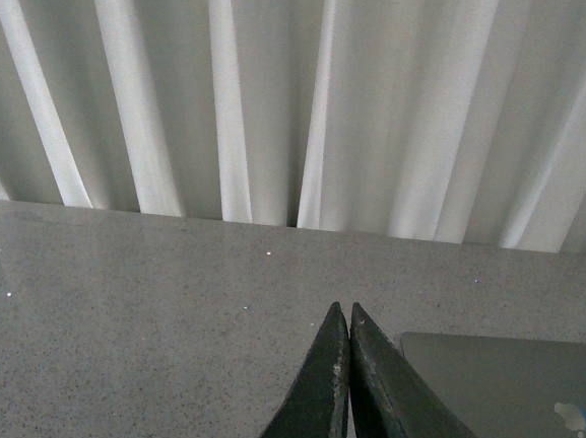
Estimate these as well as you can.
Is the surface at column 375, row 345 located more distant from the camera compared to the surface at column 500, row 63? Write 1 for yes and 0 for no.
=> 0
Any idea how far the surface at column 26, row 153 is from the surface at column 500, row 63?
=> Straight line: 29.6 in.
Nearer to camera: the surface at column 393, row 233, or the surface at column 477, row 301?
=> Pretty sure it's the surface at column 477, row 301.
